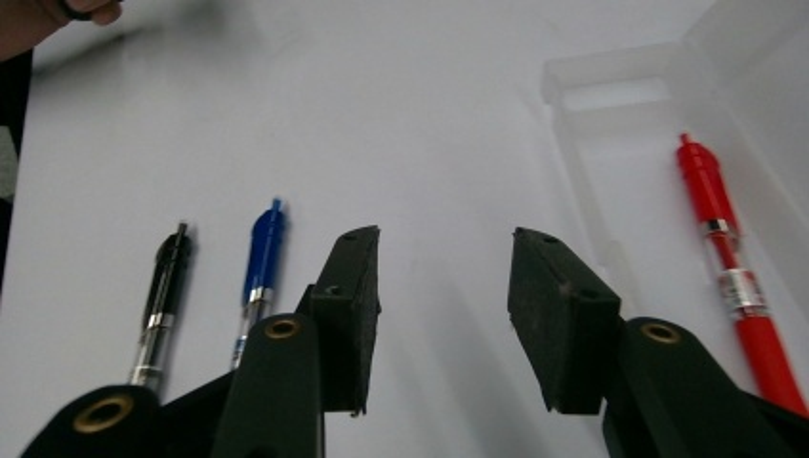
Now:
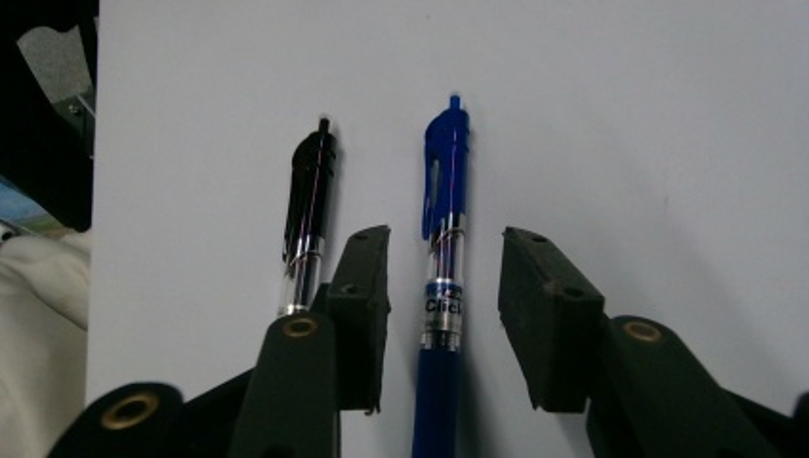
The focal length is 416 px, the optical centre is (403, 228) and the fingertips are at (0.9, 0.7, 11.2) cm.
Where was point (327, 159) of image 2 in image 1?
[181, 255]
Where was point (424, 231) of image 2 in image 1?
[243, 300]
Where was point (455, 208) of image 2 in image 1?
[264, 283]
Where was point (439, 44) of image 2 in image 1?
[277, 158]
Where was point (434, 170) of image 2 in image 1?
[254, 256]
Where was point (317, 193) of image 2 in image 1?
[170, 281]
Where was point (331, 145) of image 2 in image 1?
[184, 244]
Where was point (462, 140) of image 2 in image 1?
[276, 232]
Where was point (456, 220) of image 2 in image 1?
[263, 292]
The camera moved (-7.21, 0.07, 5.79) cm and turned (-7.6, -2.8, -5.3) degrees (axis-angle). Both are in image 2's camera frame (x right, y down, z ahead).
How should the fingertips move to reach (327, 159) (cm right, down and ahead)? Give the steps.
Match in image 1: (181, 255)
Lens distortion: small
With the camera's turn undone = (181, 255) rotated by (7.6, 2.8, 5.3) degrees = (207, 181)
Disparity in x = 207 - 327 = -120 px
Pixels from centre = 207 - 403 = -196 px
Depth = (focal length * move right - pixels from centre * move ahead) / disparity = (416 * (-7.21) - (-196) * 5.79) / (-120) = (-2999.36 - (-1134.84)) / (-120) = -1864.52 / (-120) = 15.5 cm
Right of the camera = (x - centre x) * depth / focal length = (327 - 403) * 15.5 / 416 = -2.8 cm
Down from the camera = (y - centre y) * depth / focal length = (159 - 228) * 15.5 / 416 = -2.6 cm
From the fingertips = (right, down, depth) - fingertips = (-2.8, -2.6, 15.5) - (0.9, 0.7, 11.2) = (-3.7, -3.3, 4.3) cm
Would closing now pinch that exact spot? no
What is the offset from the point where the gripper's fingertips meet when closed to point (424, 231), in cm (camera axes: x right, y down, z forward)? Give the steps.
Match in image 1: (243, 300)
Lens distortion: small
With the camera's turn undone = (243, 300) rotated by (7.6, 2.8, 5.3) degrees = (264, 230)
Disparity in x = 264 - 424 = -160 px
Pixels from centre = 264 - 403 = -139 px
Depth = (focal length * move right - pixels from centre * move ahead) / disparity = (416 * (-7.21) - (-139) * 5.79) / (-160) = (-2999.36 - (-804.81)) / (-160) = -2194.55 / (-160) = 13.7 cm
Right of the camera = (x - centre x) * depth / focal length = (424 - 403) * 13.7 / 416 = 0.7 cm
Down from the camera = (y - centre y) * depth / focal length = (231 - 228) * 13.7 / 416 = 0.1 cm
From the fingertips = (right, down, depth) - fingertips = (0.7, 0.1, 13.7) - (0.9, 0.7, 11.2) = (-0.2, -0.6, 2.5) cm
Would closing now pinch that exact spot? no
